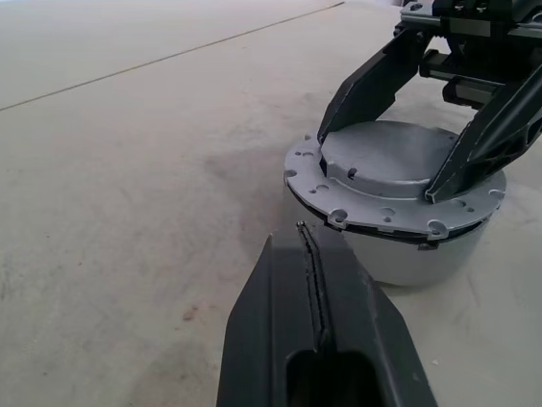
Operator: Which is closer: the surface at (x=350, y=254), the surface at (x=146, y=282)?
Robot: surface at (x=350, y=254)
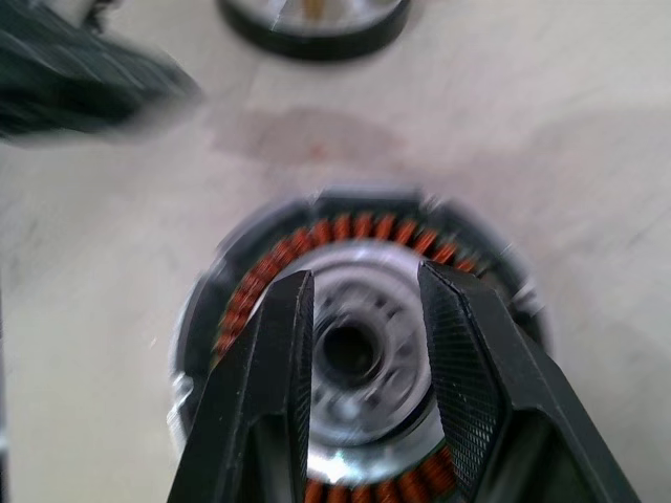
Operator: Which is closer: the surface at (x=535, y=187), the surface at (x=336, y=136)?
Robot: surface at (x=535, y=187)
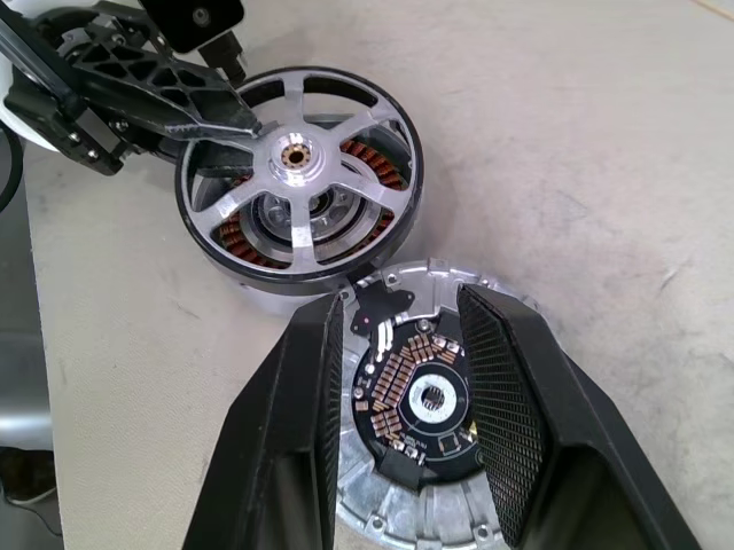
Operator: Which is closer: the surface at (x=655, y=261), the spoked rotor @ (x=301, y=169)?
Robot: spoked rotor @ (x=301, y=169)
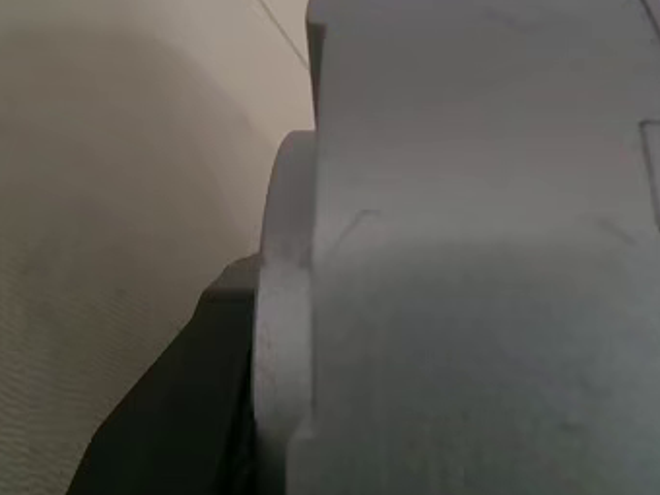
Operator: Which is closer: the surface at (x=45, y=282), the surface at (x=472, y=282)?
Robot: surface at (x=472, y=282)
